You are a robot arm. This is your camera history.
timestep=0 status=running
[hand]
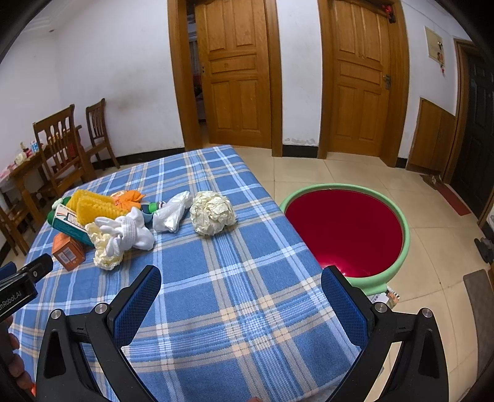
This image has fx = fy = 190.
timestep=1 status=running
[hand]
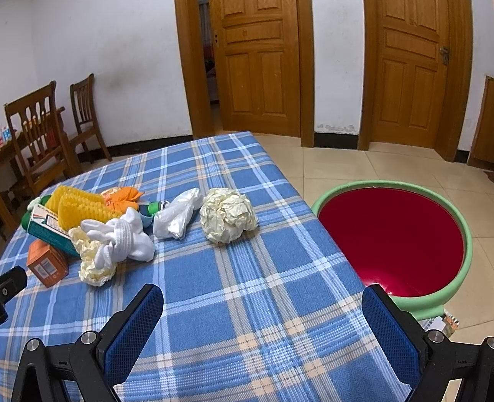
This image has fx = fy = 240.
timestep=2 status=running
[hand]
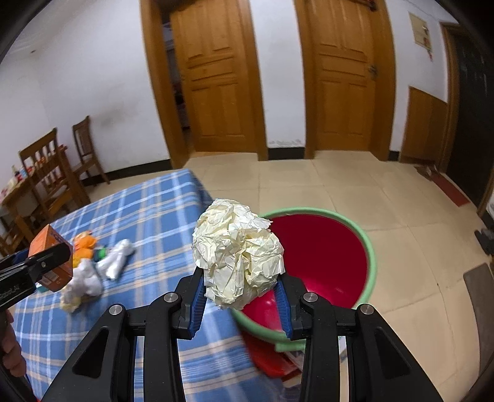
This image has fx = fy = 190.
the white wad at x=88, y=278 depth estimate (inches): 7.8
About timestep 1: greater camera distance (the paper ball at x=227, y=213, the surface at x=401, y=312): paper ball at x=227, y=213
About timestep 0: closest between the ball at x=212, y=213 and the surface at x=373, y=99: ball at x=212, y=213
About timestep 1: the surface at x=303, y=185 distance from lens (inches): 52.7
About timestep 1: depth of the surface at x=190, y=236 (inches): 10.0
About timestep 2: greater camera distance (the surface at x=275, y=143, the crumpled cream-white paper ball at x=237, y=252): surface at x=275, y=143
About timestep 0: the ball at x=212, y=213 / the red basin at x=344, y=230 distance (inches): 13.4
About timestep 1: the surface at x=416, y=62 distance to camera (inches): 51.6
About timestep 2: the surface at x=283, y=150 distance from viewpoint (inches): 65.6
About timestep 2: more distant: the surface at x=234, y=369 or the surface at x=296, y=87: surface at x=296, y=87
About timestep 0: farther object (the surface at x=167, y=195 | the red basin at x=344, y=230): red basin at x=344, y=230
